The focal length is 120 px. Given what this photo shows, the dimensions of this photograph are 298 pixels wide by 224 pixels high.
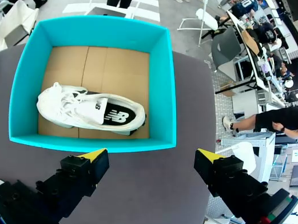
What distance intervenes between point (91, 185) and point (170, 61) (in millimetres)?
268

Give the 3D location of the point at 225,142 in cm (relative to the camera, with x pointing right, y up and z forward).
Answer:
(102.9, -42.4, 137.0)

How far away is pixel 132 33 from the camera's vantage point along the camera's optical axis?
0.281 metres

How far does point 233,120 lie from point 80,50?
224.0 centimetres

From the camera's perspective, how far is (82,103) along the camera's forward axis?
0.224 metres

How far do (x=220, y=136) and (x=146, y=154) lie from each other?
161.8 cm

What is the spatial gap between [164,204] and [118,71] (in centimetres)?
49.5

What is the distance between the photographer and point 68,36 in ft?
0.799

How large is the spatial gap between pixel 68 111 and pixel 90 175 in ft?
0.638

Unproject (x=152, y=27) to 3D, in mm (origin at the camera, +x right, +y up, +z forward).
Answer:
(7, 220, 258)

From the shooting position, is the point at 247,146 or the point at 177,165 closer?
the point at 177,165

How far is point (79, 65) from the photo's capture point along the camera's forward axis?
304 mm

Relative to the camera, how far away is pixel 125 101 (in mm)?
260

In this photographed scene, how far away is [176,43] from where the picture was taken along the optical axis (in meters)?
1.457

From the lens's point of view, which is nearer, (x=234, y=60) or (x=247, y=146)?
(x=247, y=146)

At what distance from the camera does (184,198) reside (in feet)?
1.269

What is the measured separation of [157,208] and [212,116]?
44.4cm

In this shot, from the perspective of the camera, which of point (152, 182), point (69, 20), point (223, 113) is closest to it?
point (69, 20)

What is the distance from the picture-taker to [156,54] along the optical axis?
32.5cm

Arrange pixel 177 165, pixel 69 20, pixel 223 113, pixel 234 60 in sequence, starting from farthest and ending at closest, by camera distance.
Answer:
pixel 234 60 → pixel 223 113 → pixel 177 165 → pixel 69 20

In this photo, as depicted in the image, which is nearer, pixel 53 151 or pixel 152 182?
pixel 53 151

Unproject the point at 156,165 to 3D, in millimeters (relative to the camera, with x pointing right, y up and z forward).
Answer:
(23, -172, 363)

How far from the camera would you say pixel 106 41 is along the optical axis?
0.995ft
